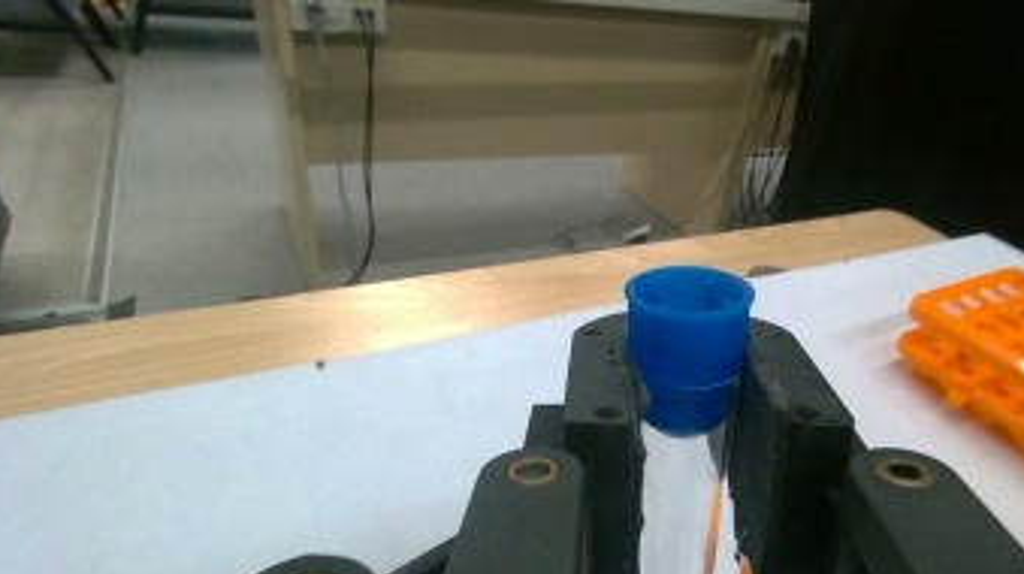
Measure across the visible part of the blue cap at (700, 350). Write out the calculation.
Actual size ≈ 1.7 cm
Edges: (629, 350), (744, 350)
Size in the image = 744 - 629 = 115 px
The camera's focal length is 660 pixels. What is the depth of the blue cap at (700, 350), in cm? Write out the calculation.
Depth = focal length * actual size / size in the image = 660 * 1.7 / 115 = 9.8 cm
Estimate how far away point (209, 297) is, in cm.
150.6
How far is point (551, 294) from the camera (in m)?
0.459
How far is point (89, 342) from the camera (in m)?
0.353
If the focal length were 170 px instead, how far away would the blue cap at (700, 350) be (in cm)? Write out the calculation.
Depth = focal length * actual size / size in the image = 170 * 1.7 / 115 = 2.5 cm
